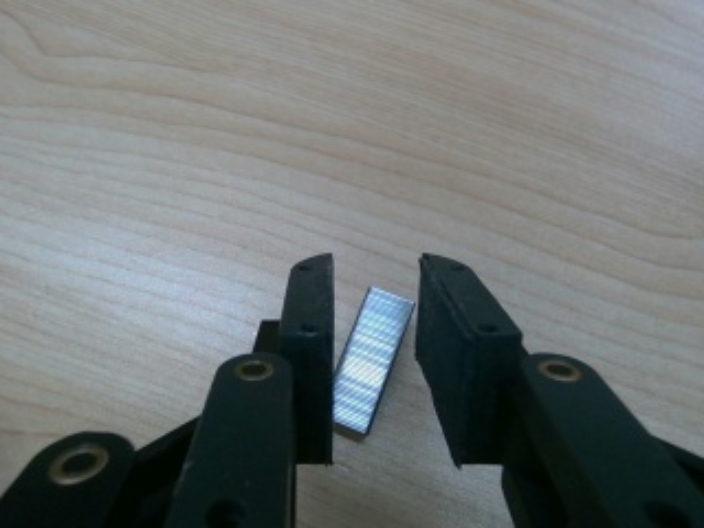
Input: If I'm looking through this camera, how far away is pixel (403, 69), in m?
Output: 0.166 m
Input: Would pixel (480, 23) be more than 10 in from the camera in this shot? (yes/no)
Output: no
